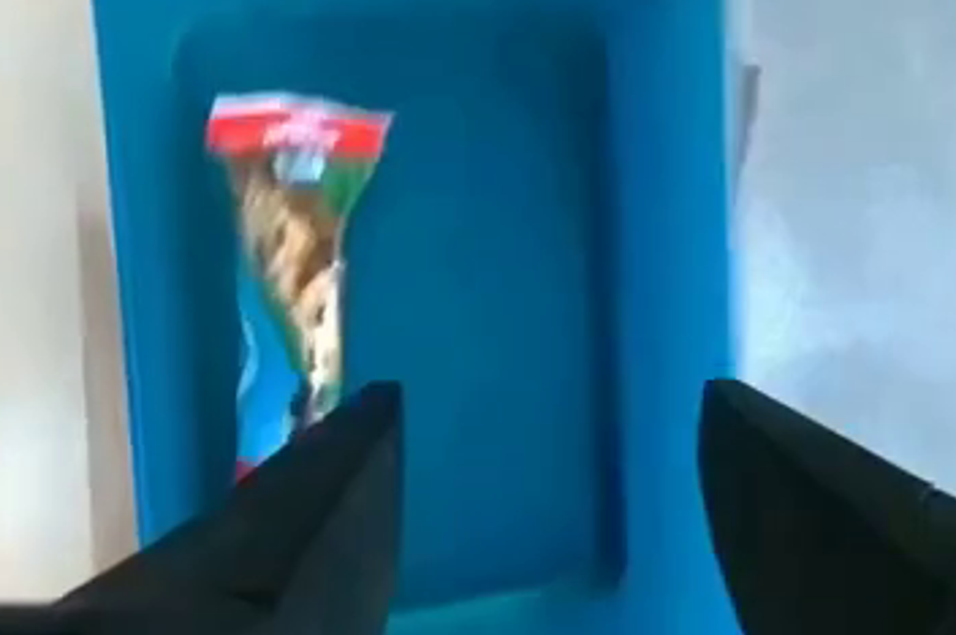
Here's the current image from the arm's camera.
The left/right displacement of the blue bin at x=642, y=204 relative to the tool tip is 1.4 inches to the right.
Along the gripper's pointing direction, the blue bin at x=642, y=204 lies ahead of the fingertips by 5.0 inches.
